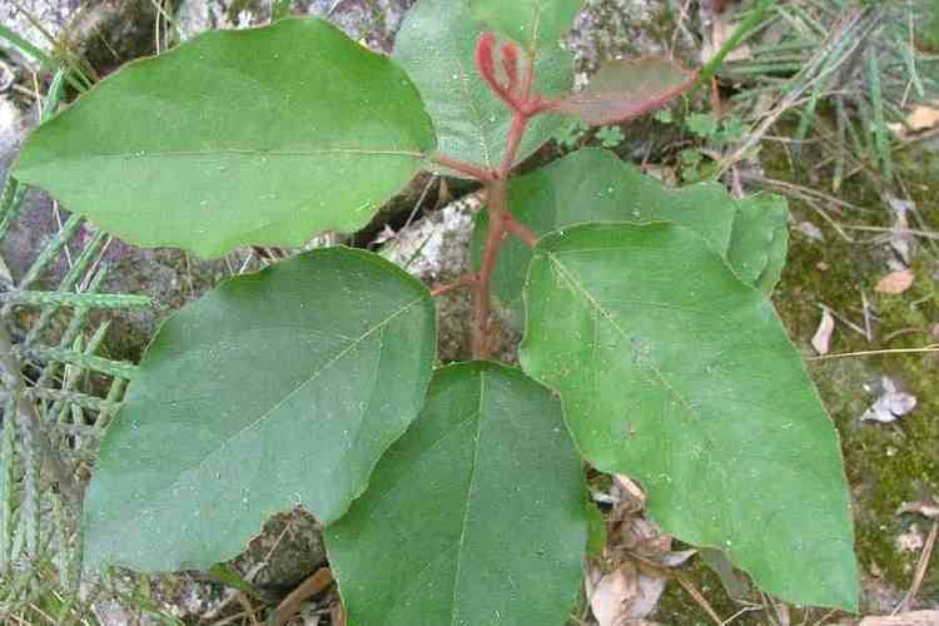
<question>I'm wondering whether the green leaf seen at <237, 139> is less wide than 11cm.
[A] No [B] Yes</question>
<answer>[B] Yes</answer>
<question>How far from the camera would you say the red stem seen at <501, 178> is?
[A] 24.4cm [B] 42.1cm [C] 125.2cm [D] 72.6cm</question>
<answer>[B] 42.1cm</answer>
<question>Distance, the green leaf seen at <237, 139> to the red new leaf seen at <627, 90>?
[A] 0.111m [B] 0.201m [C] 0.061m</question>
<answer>[A] 0.111m</answer>
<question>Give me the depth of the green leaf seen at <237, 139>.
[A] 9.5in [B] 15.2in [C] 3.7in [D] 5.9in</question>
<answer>[B] 15.2in</answer>
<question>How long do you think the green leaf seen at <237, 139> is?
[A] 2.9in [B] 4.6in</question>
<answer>[B] 4.6in</answer>
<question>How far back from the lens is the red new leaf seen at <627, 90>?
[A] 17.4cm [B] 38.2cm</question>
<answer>[B] 38.2cm</answer>
